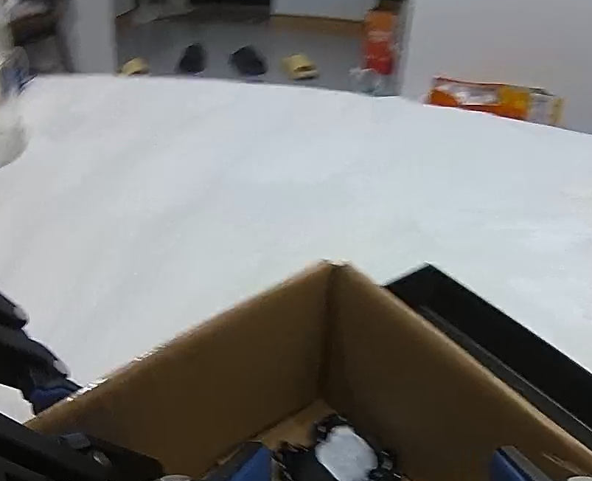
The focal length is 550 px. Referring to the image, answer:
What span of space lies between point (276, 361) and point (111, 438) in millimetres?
85

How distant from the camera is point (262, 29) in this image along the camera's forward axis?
2741 mm

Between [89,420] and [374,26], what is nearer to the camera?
[89,420]

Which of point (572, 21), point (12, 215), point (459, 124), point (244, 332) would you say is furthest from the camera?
point (572, 21)

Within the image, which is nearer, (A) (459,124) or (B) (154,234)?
(B) (154,234)

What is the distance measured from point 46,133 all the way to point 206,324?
1.835ft

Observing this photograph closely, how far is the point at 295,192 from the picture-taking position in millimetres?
509

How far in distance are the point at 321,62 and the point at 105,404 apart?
2246 millimetres

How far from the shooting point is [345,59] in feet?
7.567

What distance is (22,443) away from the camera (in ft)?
0.431

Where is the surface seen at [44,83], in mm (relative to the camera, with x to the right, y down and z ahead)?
(-423, -269, 825)

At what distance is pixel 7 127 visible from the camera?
61.1 centimetres

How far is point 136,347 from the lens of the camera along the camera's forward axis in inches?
13.51

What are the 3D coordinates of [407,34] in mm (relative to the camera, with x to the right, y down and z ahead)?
(312, -626, 1546)

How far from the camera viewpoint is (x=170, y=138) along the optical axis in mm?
614

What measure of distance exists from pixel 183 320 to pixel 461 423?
213 millimetres

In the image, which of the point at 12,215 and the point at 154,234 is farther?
the point at 12,215

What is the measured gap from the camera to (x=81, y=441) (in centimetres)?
16.3

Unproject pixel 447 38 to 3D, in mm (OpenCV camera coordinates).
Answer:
(420, -604, 1497)

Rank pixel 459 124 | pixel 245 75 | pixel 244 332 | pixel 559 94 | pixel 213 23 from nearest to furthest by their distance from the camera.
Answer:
pixel 244 332 → pixel 459 124 → pixel 559 94 → pixel 245 75 → pixel 213 23

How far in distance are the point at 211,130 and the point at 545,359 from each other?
1.510ft

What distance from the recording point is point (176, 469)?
0.237 m

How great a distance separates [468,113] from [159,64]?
6.290 feet
